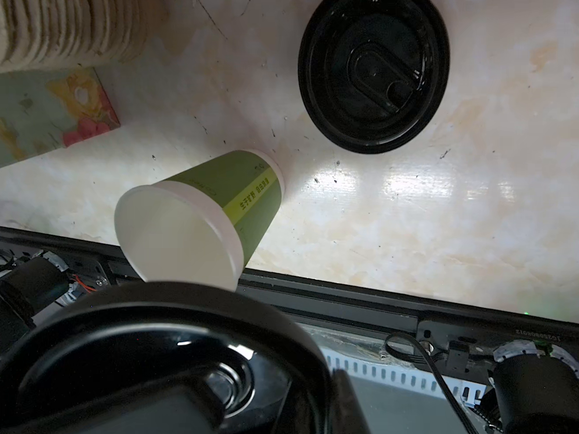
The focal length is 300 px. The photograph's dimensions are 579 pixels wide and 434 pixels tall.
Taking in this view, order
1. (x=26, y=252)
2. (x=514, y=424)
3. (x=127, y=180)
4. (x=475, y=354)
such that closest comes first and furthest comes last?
(x=514, y=424)
(x=475, y=354)
(x=127, y=180)
(x=26, y=252)

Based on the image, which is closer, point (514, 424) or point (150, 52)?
point (514, 424)

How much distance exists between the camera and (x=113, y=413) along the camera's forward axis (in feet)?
0.233

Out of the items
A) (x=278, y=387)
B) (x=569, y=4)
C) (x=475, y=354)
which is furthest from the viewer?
(x=475, y=354)

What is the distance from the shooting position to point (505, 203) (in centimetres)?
20.8

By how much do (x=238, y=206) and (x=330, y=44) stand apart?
4.51 inches

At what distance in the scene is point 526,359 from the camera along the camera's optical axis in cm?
24.2

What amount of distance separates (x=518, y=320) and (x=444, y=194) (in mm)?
134

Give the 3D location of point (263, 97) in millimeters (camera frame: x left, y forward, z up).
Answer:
(20, 246, 91)

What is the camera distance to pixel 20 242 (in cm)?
49.1

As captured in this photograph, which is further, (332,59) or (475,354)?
(475,354)

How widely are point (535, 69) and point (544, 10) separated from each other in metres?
0.029

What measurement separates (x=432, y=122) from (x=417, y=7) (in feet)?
0.250

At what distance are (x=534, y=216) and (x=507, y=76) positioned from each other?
0.099 meters

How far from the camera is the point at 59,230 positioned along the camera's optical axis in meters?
0.454

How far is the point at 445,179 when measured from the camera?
0.217 metres

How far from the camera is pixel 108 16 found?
180 mm

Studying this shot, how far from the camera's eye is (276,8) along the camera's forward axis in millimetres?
212

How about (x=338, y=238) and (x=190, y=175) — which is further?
(x=338, y=238)

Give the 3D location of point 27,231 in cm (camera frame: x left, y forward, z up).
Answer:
(39.0, 49.0, -2.1)

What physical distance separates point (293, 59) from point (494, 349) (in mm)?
296

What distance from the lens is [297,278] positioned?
328mm

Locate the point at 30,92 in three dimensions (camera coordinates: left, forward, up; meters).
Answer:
(0.203, 0.259, 0.091)
